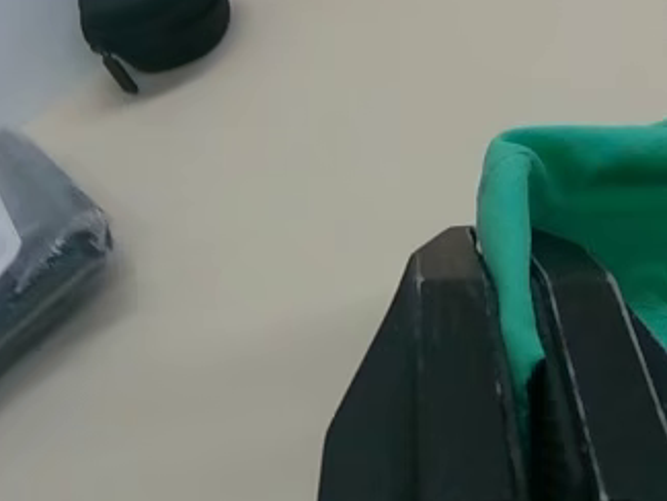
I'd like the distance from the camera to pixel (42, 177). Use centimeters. about 42.2 cm
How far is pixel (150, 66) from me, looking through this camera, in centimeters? about 50.5 cm
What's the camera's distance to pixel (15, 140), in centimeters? about 47.7 cm
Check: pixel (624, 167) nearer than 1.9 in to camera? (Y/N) N
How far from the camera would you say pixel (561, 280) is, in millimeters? about 73 mm
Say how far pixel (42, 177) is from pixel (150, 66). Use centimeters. about 11.8 cm
